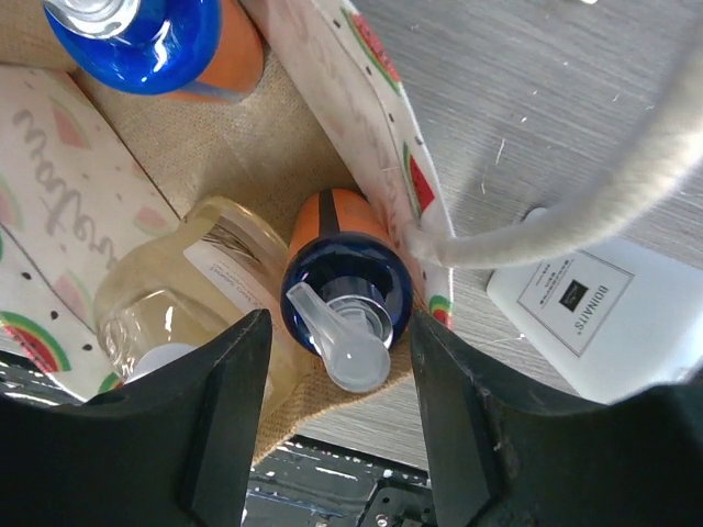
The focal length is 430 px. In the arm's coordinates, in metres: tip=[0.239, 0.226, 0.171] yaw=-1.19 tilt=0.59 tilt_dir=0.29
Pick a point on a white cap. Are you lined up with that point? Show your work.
White cap: pixel (355, 356)
Where the gripper would land: (339, 320)
Gap right in the image ≈ 0.004 m
Gap up in the image ≈ -0.004 m
Image right, in the arm's axes = (cos(yaw), sin(yaw)) = (cos(-1.19), sin(-1.19)) = (0.372, -0.928)
Image up, in the arm's axes = (-sin(yaw), cos(yaw)) = (0.928, 0.372)
Move = gap right · image right + gap up · image up = 0.004 · (0.372, -0.928) + (-0.004) · (0.928, 0.372) = (-0.002, -0.005) m
New position = tip + move = (0.239, 0.226) + (-0.002, -0.005) = (0.237, 0.221) m
Length of the move = √((-0.002)² + (-0.005)²) = 0.005 m
Lined up (within 0.02 m)? 0.005 < 0.02, so yes
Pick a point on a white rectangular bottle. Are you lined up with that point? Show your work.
White rectangular bottle: pixel (611, 312)
Where the gripper would land: (339, 320)
Gap right in the image ≈ 0.129 m
Gap up in the image ≈ -0.017 m
Image right, in the arm's axes = (cos(yaw), sin(yaw)) = (cos(-1.19), sin(-1.19)) = (0.372, -0.928)
Image up, in the arm's axes = (-sin(yaw), cos(yaw)) = (0.928, 0.372)
Move = gap right · image right + gap up · image up = 0.129 · (0.372, -0.928) + (-0.017) · (0.928, 0.372) = (0.032, -0.126) m
New position = tip + move = (0.239, 0.226) + (0.032, -0.126) = (0.271, 0.100) m
Length of the move = √(0.032² + (-0.126)²) = 0.130 m
Lined up (within 0.02 m)? 0.130 ≥ 0.02, so no
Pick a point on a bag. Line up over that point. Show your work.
Bag: pixel (333, 123)
Where the gripper would land: (339, 320)
Gap right in the image ≈ 0.002 m
Gap up in the image ≈ 0.069 m
Image right, in the arm's axes = (cos(yaw), sin(yaw)) = (cos(-1.19), sin(-1.19)) = (0.372, -0.928)
Image up, in the arm's axes = (-sin(yaw), cos(yaw)) = (0.928, 0.372)
Move = gap right · image right + gap up · image up = 0.002 · (0.372, -0.928) + 0.069 · (0.928, 0.372) = (0.065, 0.024) m
New position = tip + move = (0.239, 0.226) + (0.065, 0.024) = (0.304, 0.250) m
Length of the move = √(0.065² + 0.024²) = 0.069 m
Already lined up (within 0.02 m)? 0.069 ≥ 0.02, so no
